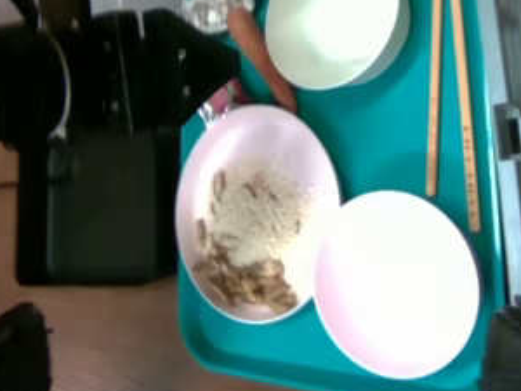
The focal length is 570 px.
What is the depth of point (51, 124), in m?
0.287
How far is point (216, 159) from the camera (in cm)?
53.9
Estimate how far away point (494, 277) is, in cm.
36.5
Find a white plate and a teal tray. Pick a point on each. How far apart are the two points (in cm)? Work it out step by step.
White plate: at (398, 285), depth ≈ 40.1 cm
Teal tray: at (367, 120), depth ≈ 45.0 cm
Difference across the image ≈ 11.9 cm
Depth difference = 45.0 - 40.1 = 4.9 cm
Straight-line distance = sqrt(difference across the image^2 + depth difference^2) = sqrt(11.9^2 + 4.9^2) = 12.9 cm
